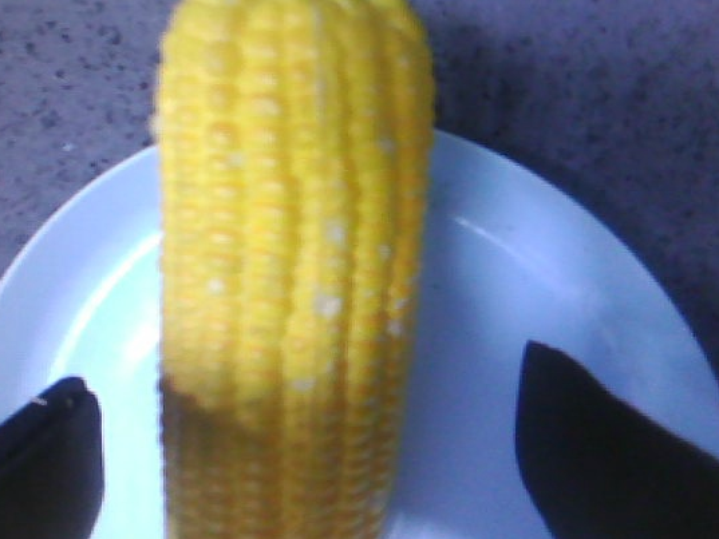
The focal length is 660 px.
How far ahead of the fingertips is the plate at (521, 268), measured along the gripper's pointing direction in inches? Roughly 1.7 inches.
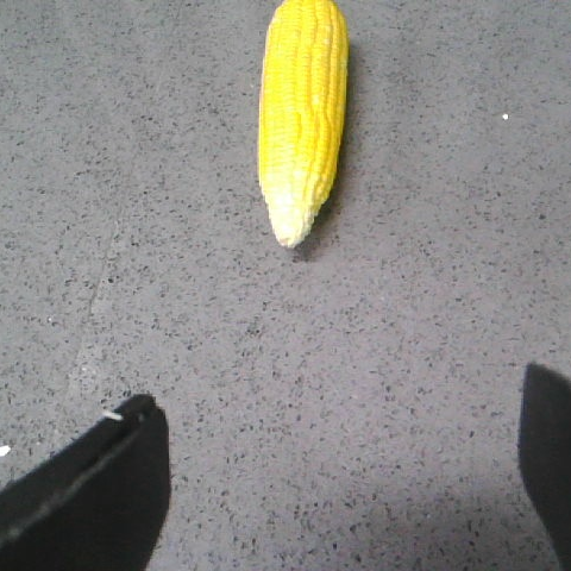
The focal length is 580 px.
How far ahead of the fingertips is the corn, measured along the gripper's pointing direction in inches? Roughly 8.9 inches.
